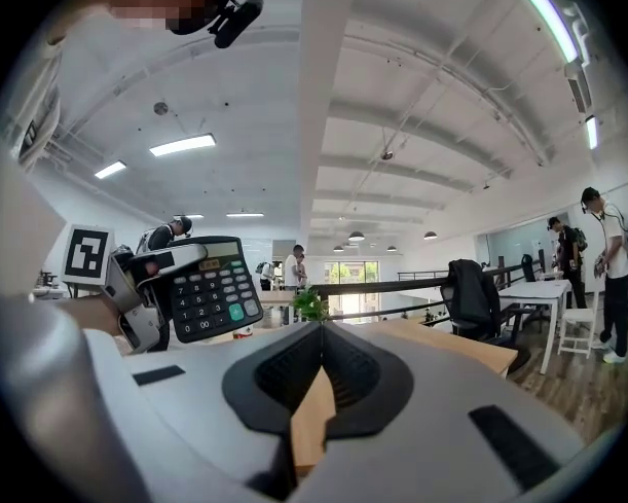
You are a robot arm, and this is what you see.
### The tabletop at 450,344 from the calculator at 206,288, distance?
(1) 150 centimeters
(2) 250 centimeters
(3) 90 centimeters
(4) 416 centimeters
3

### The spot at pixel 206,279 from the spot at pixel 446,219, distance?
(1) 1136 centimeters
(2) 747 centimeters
2

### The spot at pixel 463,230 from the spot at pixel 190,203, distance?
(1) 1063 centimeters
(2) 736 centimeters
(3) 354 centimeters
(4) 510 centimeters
1

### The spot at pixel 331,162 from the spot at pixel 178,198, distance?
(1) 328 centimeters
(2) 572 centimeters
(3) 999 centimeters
2

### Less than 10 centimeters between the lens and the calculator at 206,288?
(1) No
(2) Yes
1

